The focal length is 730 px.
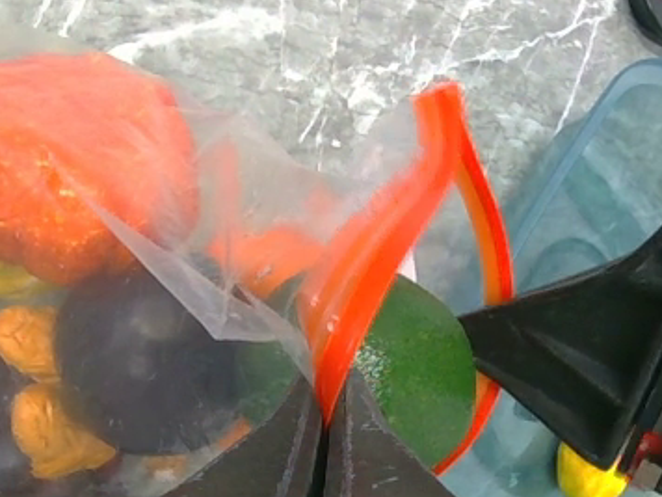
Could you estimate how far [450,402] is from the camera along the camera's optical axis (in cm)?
21.3

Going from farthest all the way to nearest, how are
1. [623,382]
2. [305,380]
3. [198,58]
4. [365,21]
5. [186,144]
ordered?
[365,21] → [198,58] → [186,144] → [623,382] → [305,380]

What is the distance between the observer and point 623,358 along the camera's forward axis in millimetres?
216

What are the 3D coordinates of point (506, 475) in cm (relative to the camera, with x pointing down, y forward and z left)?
(14.7, 45.8, -11.4)

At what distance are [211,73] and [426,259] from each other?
6.48 inches

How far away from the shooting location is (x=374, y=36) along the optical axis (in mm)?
435

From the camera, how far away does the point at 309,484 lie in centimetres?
8.8

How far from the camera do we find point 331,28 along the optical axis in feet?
1.378

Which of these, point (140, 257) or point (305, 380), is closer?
point (305, 380)

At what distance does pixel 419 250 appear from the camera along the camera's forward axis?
43.8cm

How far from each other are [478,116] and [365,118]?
90 millimetres

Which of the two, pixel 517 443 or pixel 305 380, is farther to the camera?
pixel 517 443

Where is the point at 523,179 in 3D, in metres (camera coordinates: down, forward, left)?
(-0.046, 0.490, -0.130)

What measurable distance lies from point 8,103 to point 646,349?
0.204 metres

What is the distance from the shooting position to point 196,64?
0.375 meters

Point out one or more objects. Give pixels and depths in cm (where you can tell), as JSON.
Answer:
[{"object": "dark plum", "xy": [136, 356], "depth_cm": 21.9}, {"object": "zip-top bag", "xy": [173, 244], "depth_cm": 22.7}, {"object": "orange round", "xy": [62, 188], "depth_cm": 21.8}, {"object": "zipper", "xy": [378, 244]}]

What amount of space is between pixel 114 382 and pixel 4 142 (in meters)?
0.077

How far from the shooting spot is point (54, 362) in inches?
9.03
